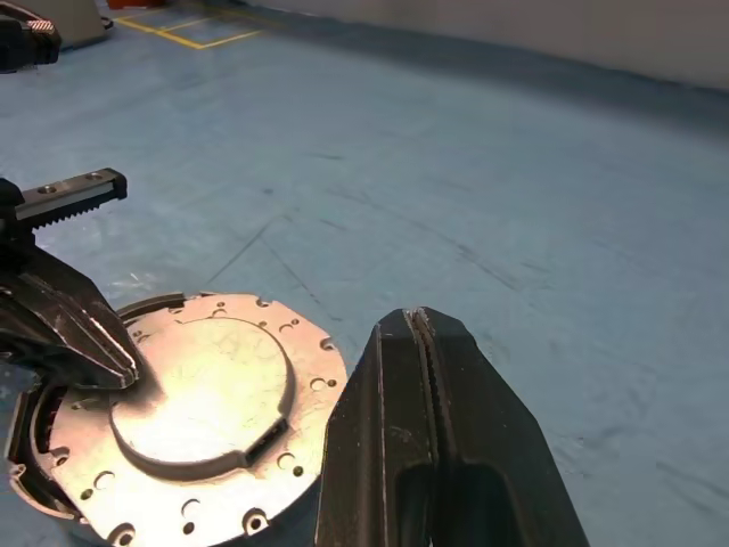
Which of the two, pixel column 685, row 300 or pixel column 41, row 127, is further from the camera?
pixel column 41, row 127

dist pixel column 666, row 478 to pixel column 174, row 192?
roughly 13.1 inches

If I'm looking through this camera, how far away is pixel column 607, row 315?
roughly 8.7 inches

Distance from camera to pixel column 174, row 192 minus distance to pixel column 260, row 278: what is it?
roughly 3.2 inches

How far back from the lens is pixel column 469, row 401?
roughly 2.6 inches

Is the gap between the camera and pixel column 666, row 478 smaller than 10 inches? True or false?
true

